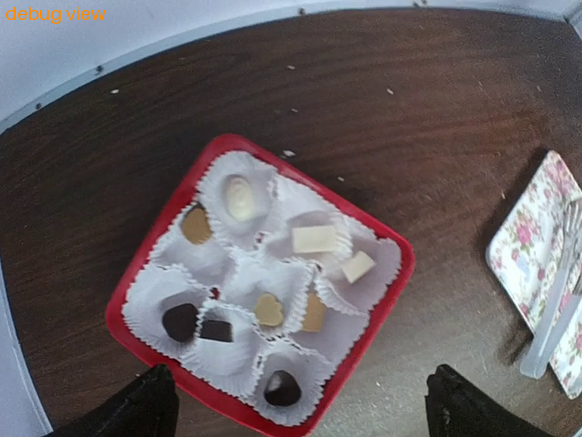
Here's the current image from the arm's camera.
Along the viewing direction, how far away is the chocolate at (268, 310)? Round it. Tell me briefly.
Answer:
Around 10 in.
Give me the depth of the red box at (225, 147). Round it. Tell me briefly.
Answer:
I'd estimate 9 in.
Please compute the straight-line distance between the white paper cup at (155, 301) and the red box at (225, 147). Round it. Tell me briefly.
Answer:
The distance is about 6 in.
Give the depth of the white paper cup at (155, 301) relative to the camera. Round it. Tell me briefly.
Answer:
9 in.
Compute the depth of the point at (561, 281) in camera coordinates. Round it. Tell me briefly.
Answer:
10 in, roughly.
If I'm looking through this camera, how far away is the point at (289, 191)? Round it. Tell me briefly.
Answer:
About 10 in from the camera.
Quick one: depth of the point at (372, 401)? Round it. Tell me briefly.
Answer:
Approximately 10 in.
